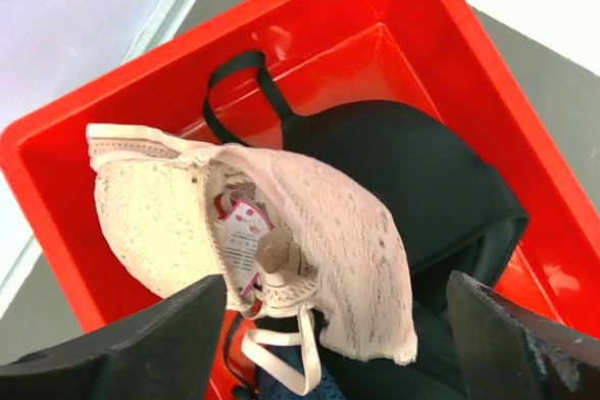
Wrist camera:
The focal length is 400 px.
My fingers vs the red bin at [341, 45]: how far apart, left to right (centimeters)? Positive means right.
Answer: 0.4
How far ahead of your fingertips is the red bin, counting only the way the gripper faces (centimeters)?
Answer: 22.9
